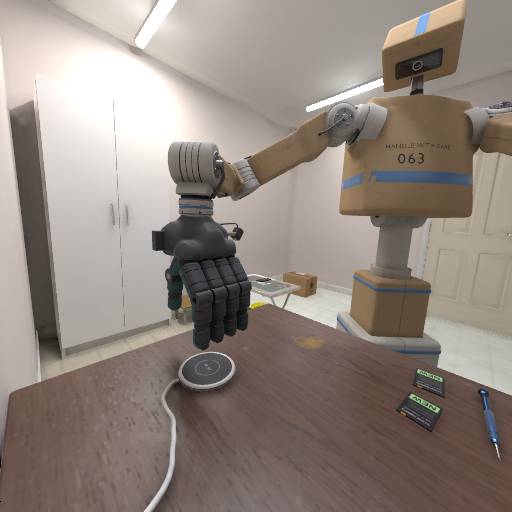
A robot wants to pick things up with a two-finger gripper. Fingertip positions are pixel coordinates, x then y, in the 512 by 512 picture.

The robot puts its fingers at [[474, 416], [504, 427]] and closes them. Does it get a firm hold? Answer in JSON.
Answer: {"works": true}

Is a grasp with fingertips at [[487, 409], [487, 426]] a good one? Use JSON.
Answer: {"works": false, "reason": "too_narrow"}

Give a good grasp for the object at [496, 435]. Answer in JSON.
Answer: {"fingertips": [[473, 415], [504, 428]]}

